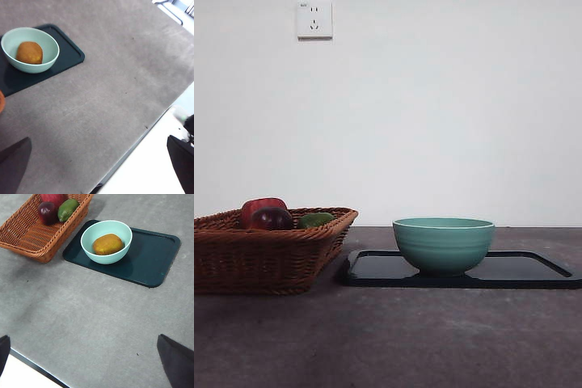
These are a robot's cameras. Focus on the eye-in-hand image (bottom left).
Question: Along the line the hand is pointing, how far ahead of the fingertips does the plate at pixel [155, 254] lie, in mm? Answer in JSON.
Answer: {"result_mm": 379}

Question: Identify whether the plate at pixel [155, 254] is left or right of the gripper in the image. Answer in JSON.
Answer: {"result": "right"}

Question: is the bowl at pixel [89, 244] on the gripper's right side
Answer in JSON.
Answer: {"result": true}

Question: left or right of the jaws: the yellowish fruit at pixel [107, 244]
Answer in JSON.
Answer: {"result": "right"}

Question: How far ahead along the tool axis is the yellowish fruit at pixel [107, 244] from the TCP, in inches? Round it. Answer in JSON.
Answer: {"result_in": 15}

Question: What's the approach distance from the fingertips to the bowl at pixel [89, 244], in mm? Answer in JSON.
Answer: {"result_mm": 401}

